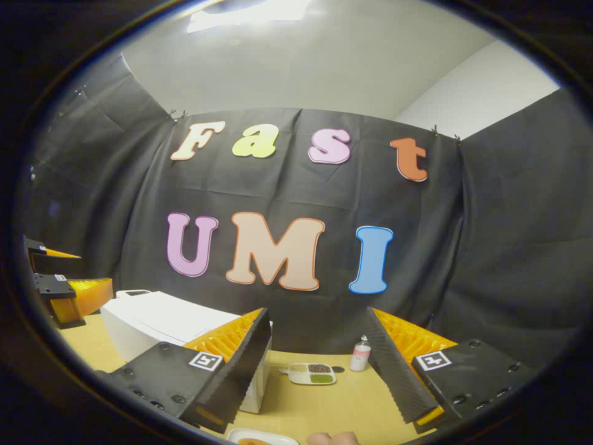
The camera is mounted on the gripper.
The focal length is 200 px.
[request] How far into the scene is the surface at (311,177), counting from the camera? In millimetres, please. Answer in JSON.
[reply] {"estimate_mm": 846}
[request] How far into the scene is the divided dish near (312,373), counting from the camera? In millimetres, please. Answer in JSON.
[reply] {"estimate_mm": 498}
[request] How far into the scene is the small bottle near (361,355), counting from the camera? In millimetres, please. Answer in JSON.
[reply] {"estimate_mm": 524}
